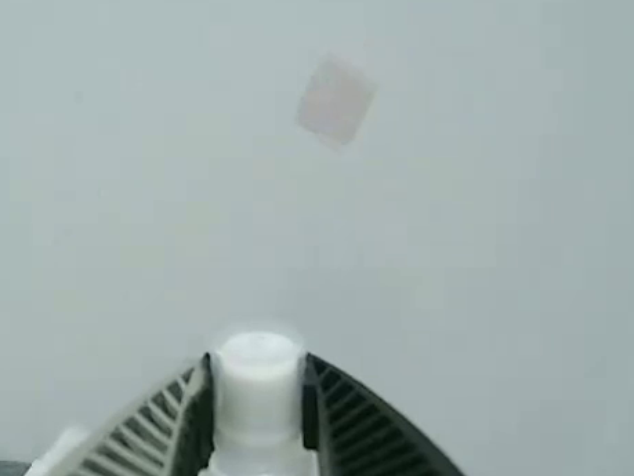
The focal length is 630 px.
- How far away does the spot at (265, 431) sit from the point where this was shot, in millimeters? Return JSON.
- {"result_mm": 127}
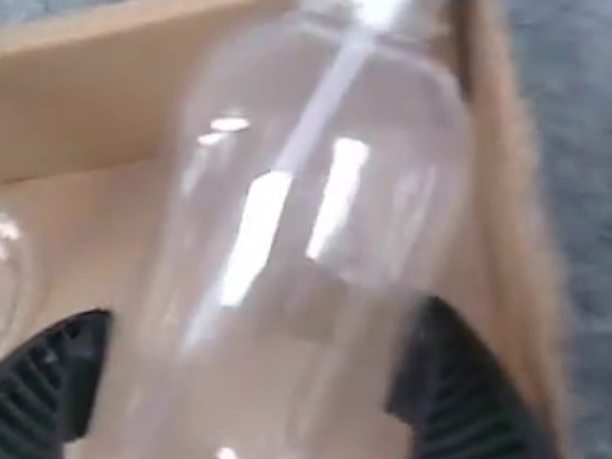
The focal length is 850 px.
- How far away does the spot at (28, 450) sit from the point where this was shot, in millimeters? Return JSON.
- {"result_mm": 100}
